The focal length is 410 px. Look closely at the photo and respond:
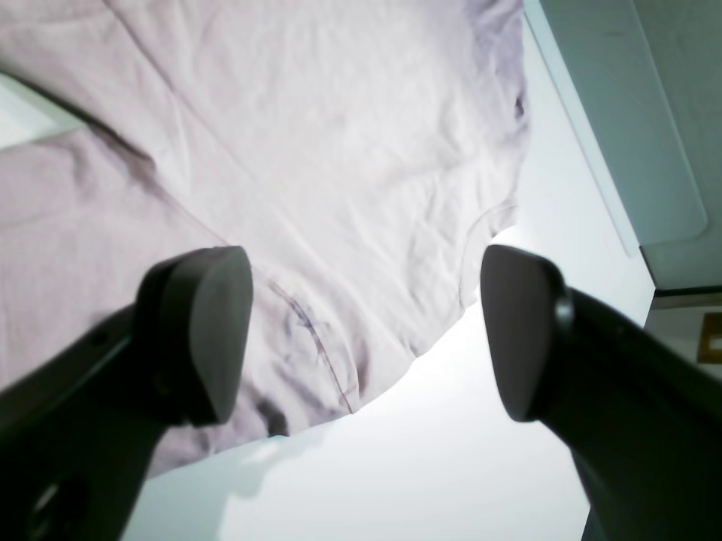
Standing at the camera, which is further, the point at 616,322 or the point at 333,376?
the point at 333,376

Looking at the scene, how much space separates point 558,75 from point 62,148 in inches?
24.24

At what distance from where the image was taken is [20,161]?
19.1 centimetres

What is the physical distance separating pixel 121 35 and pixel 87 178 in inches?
3.25

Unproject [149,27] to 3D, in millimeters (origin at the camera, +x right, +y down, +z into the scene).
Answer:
(-120, -138, 233)

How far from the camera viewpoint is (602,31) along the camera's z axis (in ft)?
1.90

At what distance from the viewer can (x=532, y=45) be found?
0.54m

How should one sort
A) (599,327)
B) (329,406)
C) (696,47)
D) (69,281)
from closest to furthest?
(599,327) → (69,281) → (329,406) → (696,47)

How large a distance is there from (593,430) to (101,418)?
0.270 feet

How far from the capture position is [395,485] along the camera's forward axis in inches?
13.31

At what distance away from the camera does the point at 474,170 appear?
0.42 metres

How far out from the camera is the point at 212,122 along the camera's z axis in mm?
251

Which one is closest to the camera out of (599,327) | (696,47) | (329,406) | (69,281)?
(599,327)

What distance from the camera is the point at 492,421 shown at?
434mm

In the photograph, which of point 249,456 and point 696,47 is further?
point 696,47

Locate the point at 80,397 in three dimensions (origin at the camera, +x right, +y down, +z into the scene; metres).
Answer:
(-0.042, 0.019, 0.061)

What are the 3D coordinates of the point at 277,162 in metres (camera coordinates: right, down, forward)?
(-0.057, -0.073, 0.279)

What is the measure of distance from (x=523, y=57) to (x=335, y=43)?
1.016 ft

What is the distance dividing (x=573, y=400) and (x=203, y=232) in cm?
21.8

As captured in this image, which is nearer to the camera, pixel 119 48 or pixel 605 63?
pixel 119 48

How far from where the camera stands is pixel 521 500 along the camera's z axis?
0.47m

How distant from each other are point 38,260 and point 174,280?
0.551 ft

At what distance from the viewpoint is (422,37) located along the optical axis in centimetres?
38.1
